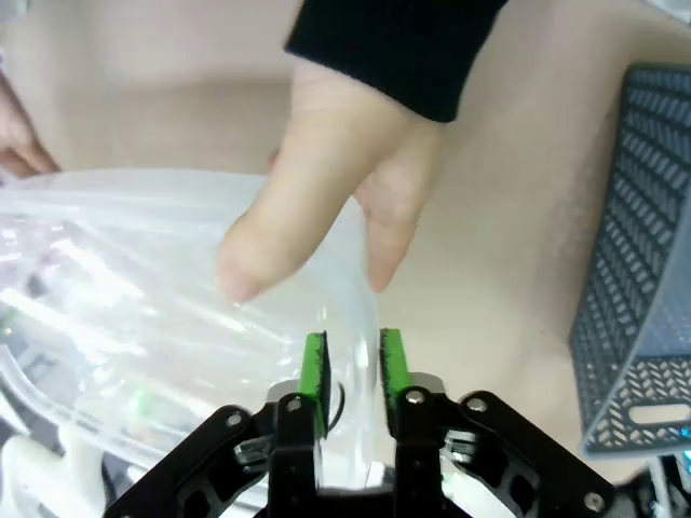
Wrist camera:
Going by depth from the camera, is the point at 380,297 the nearer one relative to the point at 580,452? True or false?
false
Which is nearest the camera out of the point at 558,63 and the point at 429,362? Tell me briefly.
Looks like the point at 558,63.
Can you tell how far the point at 513,195 is from the camera? Tell me briefly.
Around 11.1 inches.
How far are the point at 513,195 and the point at 516,227 from each other? Tell me briefly.
Around 1.1 inches, point to point.
How long would a straight line from the point at 558,63 to the point at 408,386 be? Tell me briefly.
I get 9.6 inches.
Camera distance of the point at 408,386? Tell me briefly.
It's about 4.7 inches away.
distance camera the point at 516,227
Tell me briefly.
I'd estimate 11.6 inches.
how far away is the point at 380,297 from the point at 580,452
Tell me briefly.
It comes to 8.9 inches.
